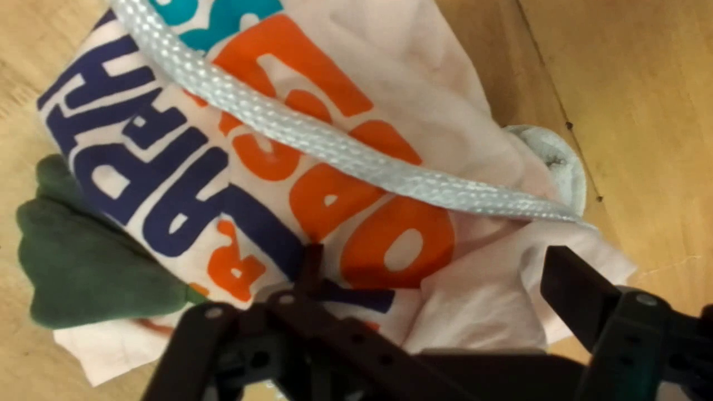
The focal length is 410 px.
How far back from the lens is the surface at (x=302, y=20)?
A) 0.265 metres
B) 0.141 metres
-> B)
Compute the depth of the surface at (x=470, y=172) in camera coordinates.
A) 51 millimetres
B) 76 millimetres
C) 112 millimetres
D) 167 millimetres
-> D)
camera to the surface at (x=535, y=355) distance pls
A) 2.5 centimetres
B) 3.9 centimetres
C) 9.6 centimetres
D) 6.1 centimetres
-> C)
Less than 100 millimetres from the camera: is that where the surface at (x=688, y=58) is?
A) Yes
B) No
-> B)
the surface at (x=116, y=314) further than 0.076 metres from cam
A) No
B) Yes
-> B)
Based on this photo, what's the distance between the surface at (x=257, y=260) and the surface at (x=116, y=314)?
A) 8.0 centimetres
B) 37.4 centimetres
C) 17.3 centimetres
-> A)
